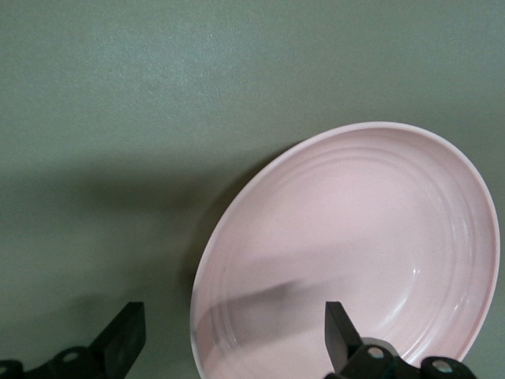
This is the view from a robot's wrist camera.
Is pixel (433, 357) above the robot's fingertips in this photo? No.
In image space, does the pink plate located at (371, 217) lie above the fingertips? Yes.
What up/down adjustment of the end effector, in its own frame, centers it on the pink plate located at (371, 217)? 4.4 cm up.
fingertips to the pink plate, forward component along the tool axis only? 3.1 cm.
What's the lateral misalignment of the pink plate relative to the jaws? 8.3 cm right.
